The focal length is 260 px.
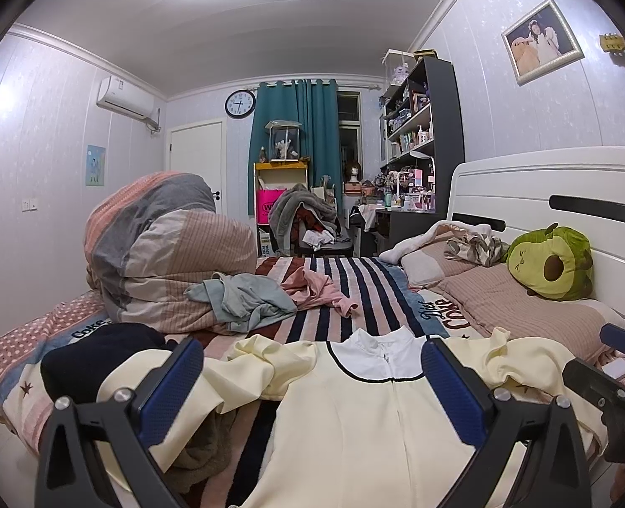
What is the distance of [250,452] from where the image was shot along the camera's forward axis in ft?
0.909

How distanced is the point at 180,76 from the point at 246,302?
325.8 cm

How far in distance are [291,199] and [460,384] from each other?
2096mm

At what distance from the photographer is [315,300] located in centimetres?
83.0

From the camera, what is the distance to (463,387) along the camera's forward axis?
72mm

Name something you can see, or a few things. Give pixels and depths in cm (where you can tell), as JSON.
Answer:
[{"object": "rolled striped duvet", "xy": [164, 250], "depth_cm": 64.0}, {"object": "white headboard", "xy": [566, 191]}, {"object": "navy garment", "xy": [101, 355], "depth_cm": 21.6}, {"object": "pink garment", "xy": [319, 290], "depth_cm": 86.0}, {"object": "light blue garment", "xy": [243, 300], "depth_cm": 69.0}, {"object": "cream garment", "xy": [356, 435], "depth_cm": 30.9}]

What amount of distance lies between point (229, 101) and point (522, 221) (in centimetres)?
341.5

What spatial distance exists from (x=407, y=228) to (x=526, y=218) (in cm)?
83.9

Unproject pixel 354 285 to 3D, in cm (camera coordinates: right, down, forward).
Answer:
(17.5, 12.7, 104.9)

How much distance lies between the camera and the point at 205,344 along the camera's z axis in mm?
567

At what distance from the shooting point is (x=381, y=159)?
299.3 centimetres

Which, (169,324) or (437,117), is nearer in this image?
(169,324)

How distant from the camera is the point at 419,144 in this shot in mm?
1761

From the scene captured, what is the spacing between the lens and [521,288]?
0.644 meters

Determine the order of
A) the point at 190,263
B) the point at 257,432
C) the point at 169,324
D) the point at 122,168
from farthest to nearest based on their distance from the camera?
the point at 122,168, the point at 190,263, the point at 169,324, the point at 257,432

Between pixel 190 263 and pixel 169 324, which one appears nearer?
pixel 169 324

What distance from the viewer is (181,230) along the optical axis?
674 millimetres

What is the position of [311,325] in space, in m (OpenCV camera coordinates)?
(-0.004, 0.202, 0.712)
